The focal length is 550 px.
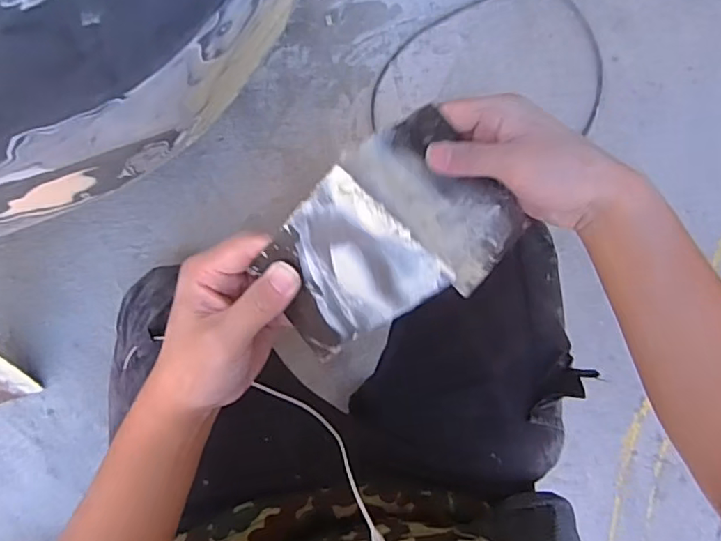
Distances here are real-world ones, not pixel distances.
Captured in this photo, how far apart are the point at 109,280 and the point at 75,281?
4.8cm

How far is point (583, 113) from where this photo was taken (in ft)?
2.937

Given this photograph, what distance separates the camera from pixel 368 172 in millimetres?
368

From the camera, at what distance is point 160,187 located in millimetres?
805

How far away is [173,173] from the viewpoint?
808mm

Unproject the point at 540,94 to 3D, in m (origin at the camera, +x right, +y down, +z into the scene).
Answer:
(0.289, -0.283, 0.901)

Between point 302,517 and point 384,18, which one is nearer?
point 302,517

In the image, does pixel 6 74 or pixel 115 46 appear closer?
pixel 6 74

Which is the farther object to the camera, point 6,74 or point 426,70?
point 426,70

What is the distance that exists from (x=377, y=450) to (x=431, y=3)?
671mm

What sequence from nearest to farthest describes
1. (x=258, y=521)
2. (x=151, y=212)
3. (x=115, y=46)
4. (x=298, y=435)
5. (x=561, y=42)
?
(x=115, y=46) < (x=258, y=521) < (x=298, y=435) < (x=151, y=212) < (x=561, y=42)

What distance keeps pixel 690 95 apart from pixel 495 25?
334 millimetres

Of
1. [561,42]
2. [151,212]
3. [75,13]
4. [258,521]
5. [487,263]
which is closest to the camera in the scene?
[75,13]

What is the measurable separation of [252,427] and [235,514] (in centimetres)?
9.6

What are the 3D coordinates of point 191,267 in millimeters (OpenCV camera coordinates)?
(-100, -2, 322)

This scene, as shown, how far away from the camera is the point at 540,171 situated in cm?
35.8

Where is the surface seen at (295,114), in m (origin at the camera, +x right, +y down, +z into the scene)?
(-0.100, -0.236, 0.835)

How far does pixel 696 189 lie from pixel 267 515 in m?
0.836

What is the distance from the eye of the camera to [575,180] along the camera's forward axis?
0.353m

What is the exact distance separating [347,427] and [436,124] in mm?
337

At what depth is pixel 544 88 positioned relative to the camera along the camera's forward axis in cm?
90.1

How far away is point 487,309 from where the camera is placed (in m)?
0.574

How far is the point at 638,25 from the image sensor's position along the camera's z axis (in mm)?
895
